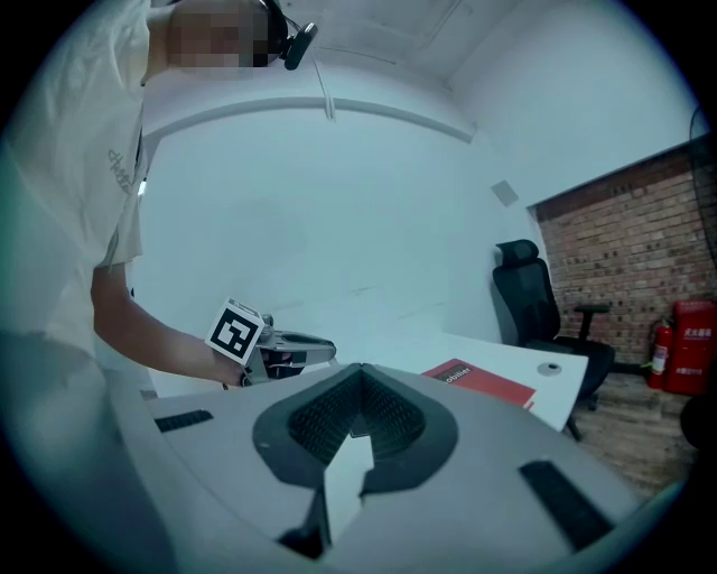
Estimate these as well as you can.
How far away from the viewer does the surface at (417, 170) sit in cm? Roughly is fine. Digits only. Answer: 81
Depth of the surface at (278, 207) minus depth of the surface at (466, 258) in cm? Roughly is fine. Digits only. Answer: -25
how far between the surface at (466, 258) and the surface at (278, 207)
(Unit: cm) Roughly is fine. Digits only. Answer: 96
